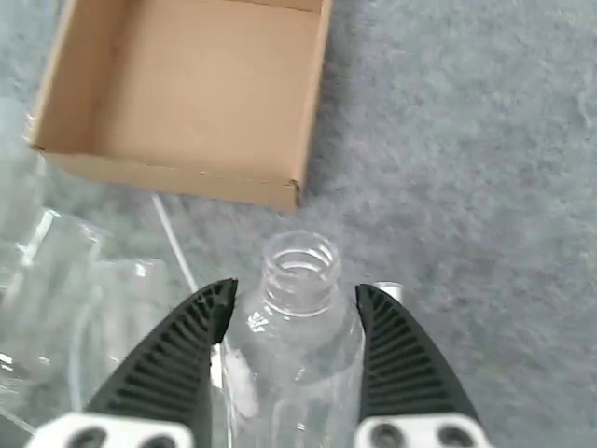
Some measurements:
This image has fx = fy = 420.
depth at the surface at <520, 256> = 29.1 centimeters
viewer distance to the surface at <543, 59> = 34.0 centimeters
nearer of the surface at <436, 257> and the surface at <478, 14> = the surface at <436, 257>
camera-to-surface at <67, 403> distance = 26.0 centimeters
measured depth of the surface at <14, 349> = 26.6 centimeters
measured distance the surface at <520, 256> to the surface at <436, 257> = 6.0 centimeters
the surface at <153, 173> distance to camera = 26.6 centimeters
